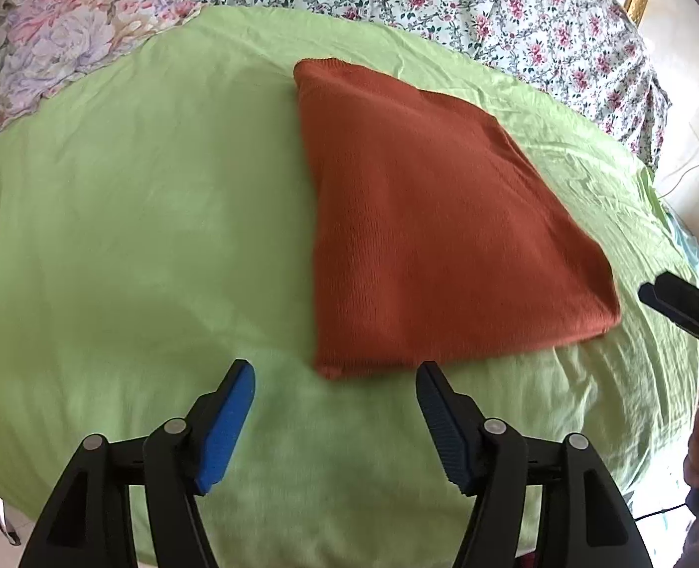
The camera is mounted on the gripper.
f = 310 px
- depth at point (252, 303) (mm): 145
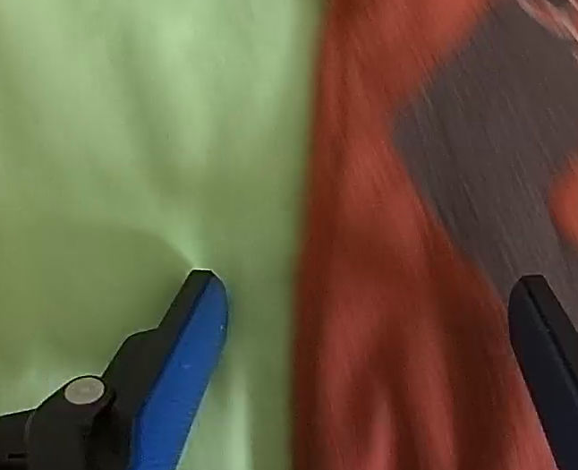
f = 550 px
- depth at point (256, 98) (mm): 148
